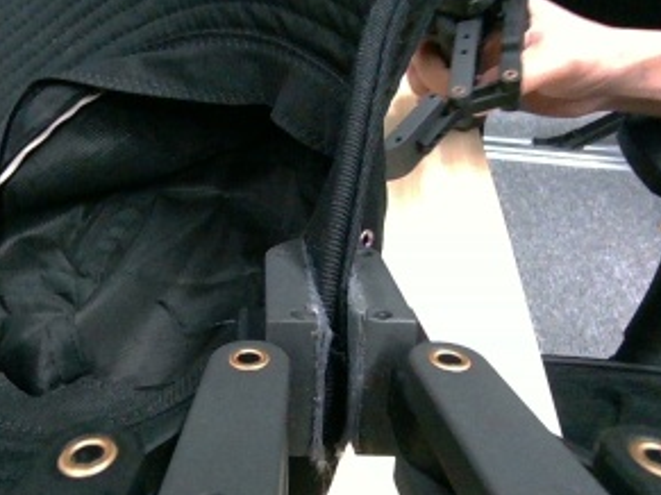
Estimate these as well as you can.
Question: How far from the camera would you say the spot at pixel 589,187 is (m)? Format: JSON
Answer: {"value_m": 1.308}

Question: How far off is the spot at pixel 544,35 from whoever took this picture (m)? Format: JSON
Answer: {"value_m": 0.289}

Question: Let me know the depth of the spot at pixel 19,232. [m] Format: JSON
Answer: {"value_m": 0.230}

Question: Is the spot at pixel 30,39 farther from the camera than the spot at pixel 400,107, or is it the other way around? Format: JSON
Answer: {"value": "spot at pixel 400,107"}

Question: Give me the direct distance from the spot at pixel 544,35 to the spot at pixel 400,107. [m] Format: JSON
Answer: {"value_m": 0.103}

Question: Need depth of the spot at pixel 37,339 from the camera. [m] Format: JSON
Answer: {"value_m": 0.217}

Question: I'd like the distance from the camera to the spot at pixel 528,282. [m] Format: JSON
Answer: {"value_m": 1.100}

Question: What is the direct line distance between the spot at pixel 528,282 and the spot at pixel 589,187 (m)? Format: JSON
Answer: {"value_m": 0.381}

